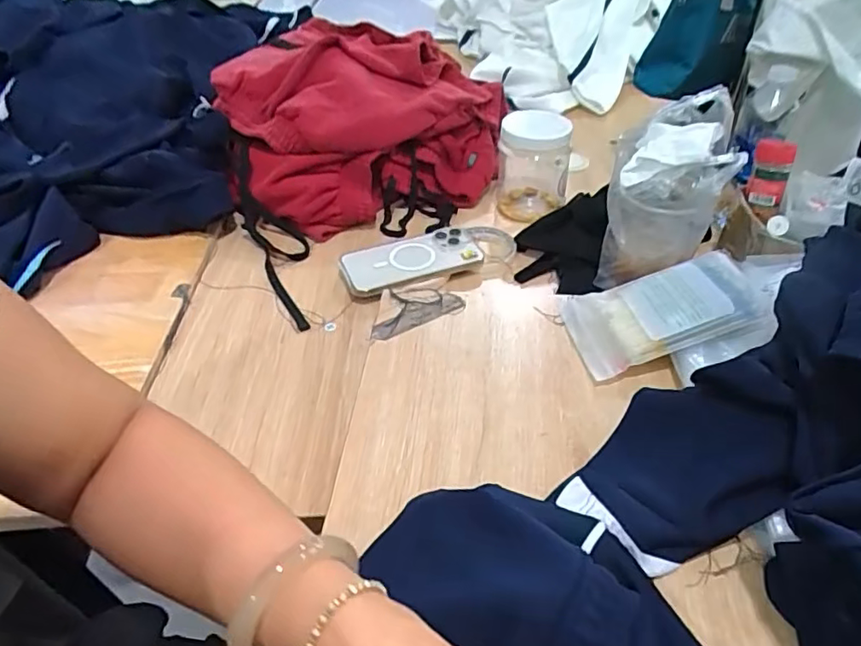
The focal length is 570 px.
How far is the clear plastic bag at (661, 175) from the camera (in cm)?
59.6
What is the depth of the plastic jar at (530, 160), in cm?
78.8
